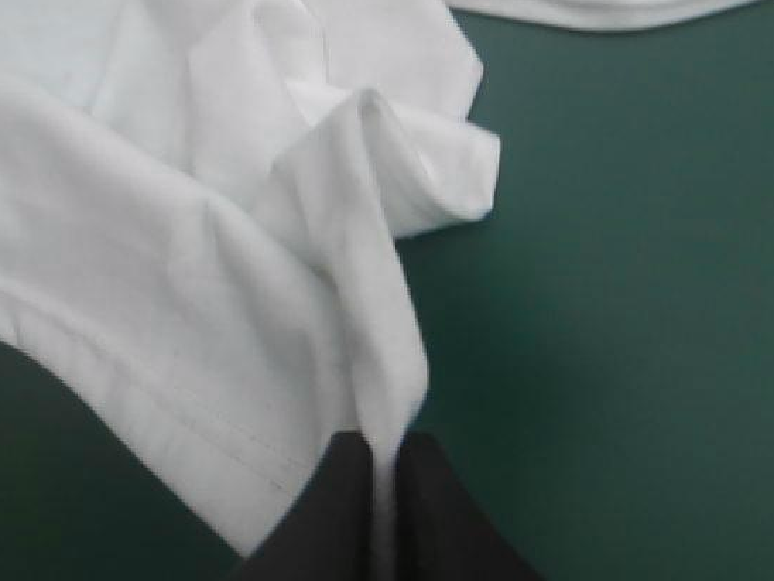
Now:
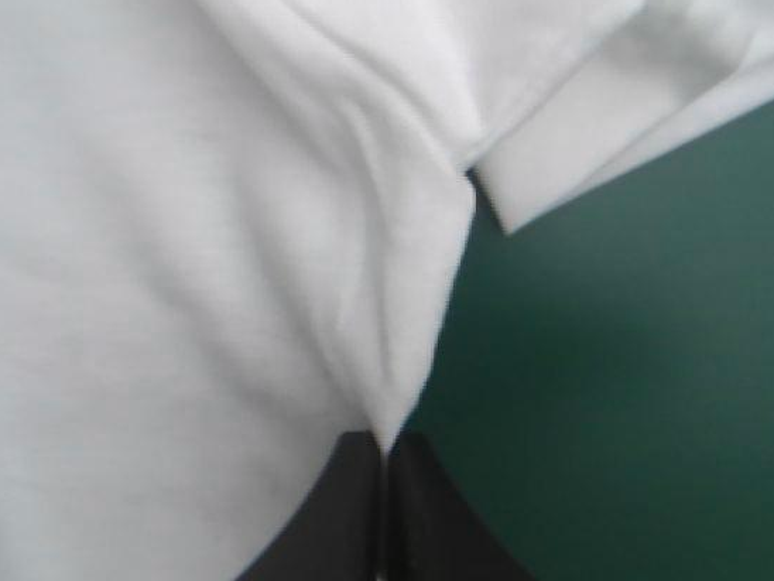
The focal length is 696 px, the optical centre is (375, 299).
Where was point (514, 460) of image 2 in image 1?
[555, 545]
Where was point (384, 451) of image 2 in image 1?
on the gripper
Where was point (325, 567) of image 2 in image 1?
on the gripper
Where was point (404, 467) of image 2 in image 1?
on the gripper
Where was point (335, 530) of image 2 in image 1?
on the gripper
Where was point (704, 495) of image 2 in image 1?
out of view
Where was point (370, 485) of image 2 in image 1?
on the gripper
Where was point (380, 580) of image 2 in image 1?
on the gripper
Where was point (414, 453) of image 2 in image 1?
on the gripper
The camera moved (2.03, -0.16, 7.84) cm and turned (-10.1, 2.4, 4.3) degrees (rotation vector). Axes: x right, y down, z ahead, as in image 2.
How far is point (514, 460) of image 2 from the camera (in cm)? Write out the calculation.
In image 1: (555, 545)
Lens distortion: small
With the camera's turn undone = (555, 545) rotated by (10.1, -2.4, -4.3) degrees = (530, 400)
Shift in y = 400 - 460 = -60 px
Pixels from centre = 400 - 299 = 101 px
Depth = (focal length × move down - pixels from centre × move ahead) / shift = (696 × (-0.16) - 101 × 7.84) / (-60) = (-111.36 - 791.84) / (-60) = -903.2 / (-60) = 15.1 cm
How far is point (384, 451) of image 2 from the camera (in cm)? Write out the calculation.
In image 1: it moves with the camera, so can't triangulate
Estimated depth ≈ 10.9 cm
